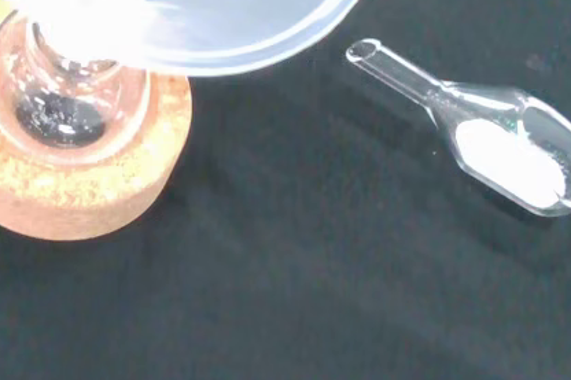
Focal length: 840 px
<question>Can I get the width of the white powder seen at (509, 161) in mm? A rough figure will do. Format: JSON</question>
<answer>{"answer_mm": 20}</answer>
